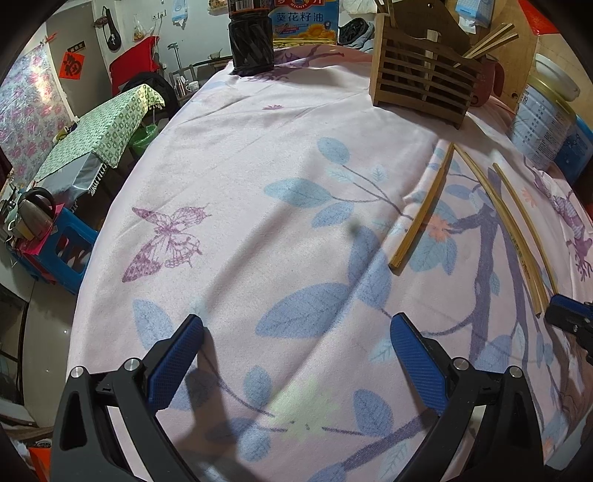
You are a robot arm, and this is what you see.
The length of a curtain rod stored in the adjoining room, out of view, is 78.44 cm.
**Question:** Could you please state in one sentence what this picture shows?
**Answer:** The picture shows a gripper positioned over a cloth-covered table on which several chopsticks lie near a slatted wooden holder.

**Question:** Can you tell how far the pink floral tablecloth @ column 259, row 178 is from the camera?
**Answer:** Estimated at 16.8cm.

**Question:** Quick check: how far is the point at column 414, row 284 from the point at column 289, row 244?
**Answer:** Best guess: 8.1cm.

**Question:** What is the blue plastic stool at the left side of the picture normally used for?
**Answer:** It is normally used as a seat for one person.

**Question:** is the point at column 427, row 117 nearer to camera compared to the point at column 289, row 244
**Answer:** no

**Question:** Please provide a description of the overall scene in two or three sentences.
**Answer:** A table covered with a pale pink cloth, printed with blue leaves and a purple butterfly, fills most of the view. Several chopsticks lie on the cloth near a slatted wooden holder, and the two jaws of a gripper extend in from the bottom edge. In the background there are a blue plastic stool, another table with a green patterned cover, and red decorations.

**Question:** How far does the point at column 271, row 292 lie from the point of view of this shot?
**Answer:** Roughly 12.3cm from the viewpoint.

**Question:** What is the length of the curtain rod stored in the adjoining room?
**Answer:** 78.44 cm

